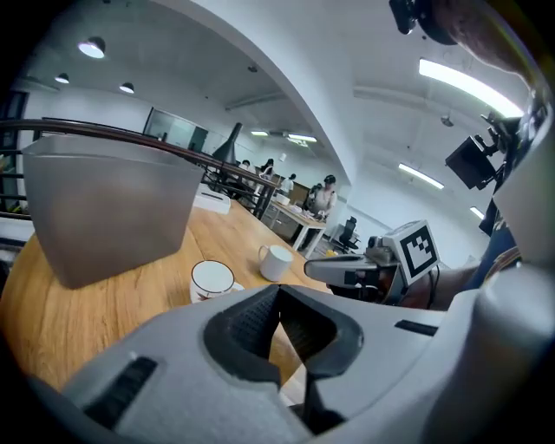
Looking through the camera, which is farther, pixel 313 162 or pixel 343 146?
pixel 313 162

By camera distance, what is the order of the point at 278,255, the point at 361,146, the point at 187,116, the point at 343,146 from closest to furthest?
the point at 278,255 → the point at 343,146 → the point at 361,146 → the point at 187,116

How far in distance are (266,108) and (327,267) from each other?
5.636 metres

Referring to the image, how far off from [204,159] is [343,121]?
2.648m

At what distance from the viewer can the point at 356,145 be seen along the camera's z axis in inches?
116.31

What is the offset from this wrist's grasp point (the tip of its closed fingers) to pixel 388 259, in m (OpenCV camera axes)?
(0.136, -0.004, 0.025)

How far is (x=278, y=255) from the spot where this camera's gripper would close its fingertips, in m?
0.284

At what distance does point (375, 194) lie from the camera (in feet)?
12.371

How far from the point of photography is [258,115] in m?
4.660

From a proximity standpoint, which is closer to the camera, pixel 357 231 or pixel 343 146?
pixel 343 146

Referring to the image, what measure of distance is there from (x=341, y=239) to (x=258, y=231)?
3.738 m

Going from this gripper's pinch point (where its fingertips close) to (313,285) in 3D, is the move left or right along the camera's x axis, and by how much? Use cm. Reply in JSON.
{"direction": "right", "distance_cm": 13.6}

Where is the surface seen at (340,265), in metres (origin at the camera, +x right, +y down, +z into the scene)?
(0.089, 0.062, 0.167)

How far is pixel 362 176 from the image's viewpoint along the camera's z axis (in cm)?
400.8

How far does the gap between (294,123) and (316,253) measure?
15.185 ft

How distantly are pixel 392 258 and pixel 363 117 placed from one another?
12.607ft

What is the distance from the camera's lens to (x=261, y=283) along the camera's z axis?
1.233 feet

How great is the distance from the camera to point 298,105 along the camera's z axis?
4.686 feet

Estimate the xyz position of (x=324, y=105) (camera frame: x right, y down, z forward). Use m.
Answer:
(0.735, -1.769, 1.533)

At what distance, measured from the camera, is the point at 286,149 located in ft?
19.319

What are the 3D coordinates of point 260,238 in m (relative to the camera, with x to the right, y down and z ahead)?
(-0.080, 0.085, 0.652)

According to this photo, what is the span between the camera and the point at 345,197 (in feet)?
14.362

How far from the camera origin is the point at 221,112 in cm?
483.0

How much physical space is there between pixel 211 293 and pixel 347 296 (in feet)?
0.698

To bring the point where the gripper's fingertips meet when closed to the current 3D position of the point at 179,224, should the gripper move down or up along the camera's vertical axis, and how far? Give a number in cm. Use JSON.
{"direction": "up", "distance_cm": 4.6}

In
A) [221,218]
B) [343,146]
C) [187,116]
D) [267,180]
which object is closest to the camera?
[221,218]

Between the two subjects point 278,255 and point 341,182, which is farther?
point 341,182
